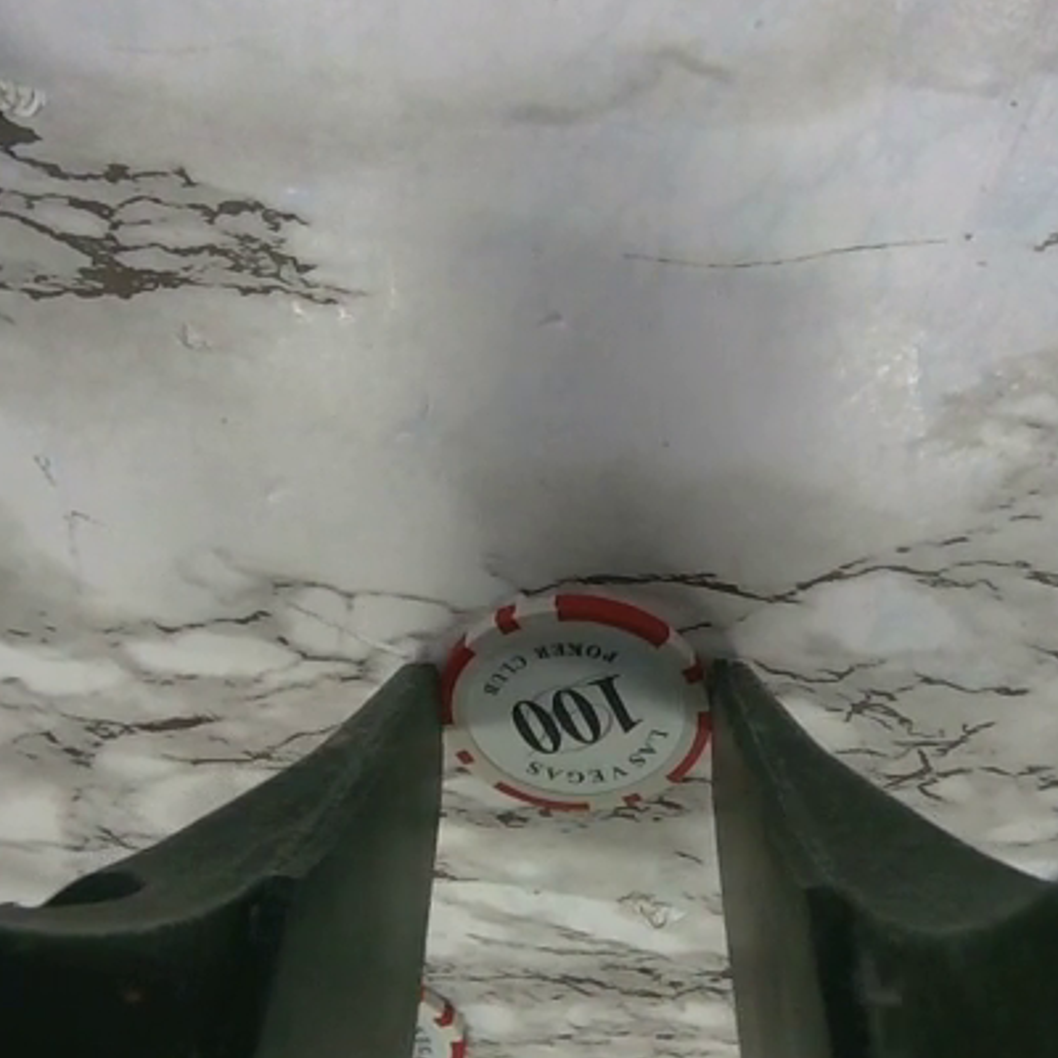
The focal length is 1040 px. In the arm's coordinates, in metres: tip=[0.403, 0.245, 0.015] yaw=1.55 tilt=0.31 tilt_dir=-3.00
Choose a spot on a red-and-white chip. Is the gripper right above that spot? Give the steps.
Red-and-white chip: at (572, 694)
Where the gripper would land: (580, 684)
Error right in the image ≈ -0.001 m
Error up in the image ≈ 0.003 m
Image right, in the arm's axes = (cos(yaw), sin(yaw)) = (cos(1.55), sin(1.55)) = (0.021, 1.000)
Image up, in the arm's axes = (-sin(yaw), cos(yaw)) = (-1.000, 0.021)
Move = error right × image right + error up × image up = -0.001 × (0.021, 1.000) + 0.003 × (-1.000, 0.021) = (-0.003, -0.001) m
Goal = tip + move = (0.403, 0.245) + (-0.003, -0.001) = (0.400, 0.244) m
Distance to move = √((-0.003)² + (-0.001)²) = 0.003 m
Lined up (within 0.02 m)? 0.003 < 0.02, so yes
